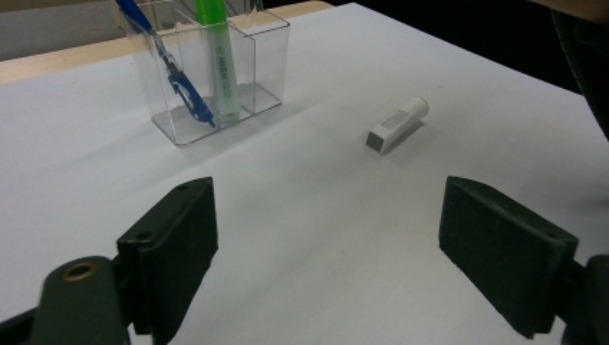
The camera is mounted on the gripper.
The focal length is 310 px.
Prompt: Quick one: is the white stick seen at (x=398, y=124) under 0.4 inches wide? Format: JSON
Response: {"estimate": false}

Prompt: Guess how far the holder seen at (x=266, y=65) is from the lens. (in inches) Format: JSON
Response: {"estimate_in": 11.6}

